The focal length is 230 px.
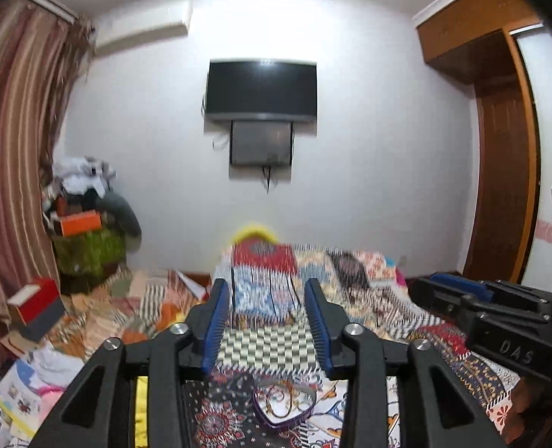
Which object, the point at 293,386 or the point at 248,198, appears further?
the point at 248,198

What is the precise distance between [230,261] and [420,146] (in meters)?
1.720

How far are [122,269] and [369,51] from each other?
2.532 metres

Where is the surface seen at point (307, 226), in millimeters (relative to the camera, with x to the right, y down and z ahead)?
(219, 18, 1638)

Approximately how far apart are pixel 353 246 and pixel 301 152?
2.623ft

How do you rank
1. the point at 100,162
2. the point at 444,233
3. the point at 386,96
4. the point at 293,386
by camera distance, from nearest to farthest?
the point at 293,386 → the point at 100,162 → the point at 386,96 → the point at 444,233

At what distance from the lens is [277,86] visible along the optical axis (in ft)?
4.377

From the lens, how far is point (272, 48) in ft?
4.306

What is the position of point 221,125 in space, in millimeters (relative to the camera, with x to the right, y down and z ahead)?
(-358, -658, 1421)

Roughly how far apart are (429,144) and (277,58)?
1.381m

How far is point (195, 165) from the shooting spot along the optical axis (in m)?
1.465

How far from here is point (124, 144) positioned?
1362 millimetres

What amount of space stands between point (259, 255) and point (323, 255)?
0.264 meters

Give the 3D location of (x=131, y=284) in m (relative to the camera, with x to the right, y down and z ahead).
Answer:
(-0.672, 0.284, 0.908)

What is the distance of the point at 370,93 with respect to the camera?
1.438 meters

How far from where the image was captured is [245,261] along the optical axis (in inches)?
31.63

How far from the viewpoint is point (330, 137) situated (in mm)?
1497

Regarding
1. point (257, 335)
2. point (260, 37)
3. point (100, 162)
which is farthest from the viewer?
point (260, 37)

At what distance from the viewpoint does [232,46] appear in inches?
50.55

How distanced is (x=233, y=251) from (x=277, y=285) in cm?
23.1

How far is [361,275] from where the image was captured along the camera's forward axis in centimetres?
85.2

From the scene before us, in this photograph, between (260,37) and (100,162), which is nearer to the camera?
(100,162)

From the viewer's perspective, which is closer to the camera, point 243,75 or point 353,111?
point 243,75
